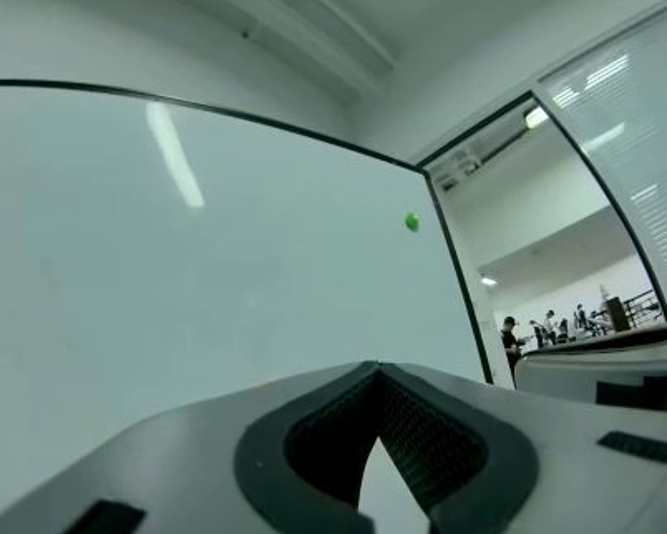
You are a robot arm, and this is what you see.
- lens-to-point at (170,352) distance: 0.2m
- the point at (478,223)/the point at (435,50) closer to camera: the point at (435,50)
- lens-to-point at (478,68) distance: 1.2m
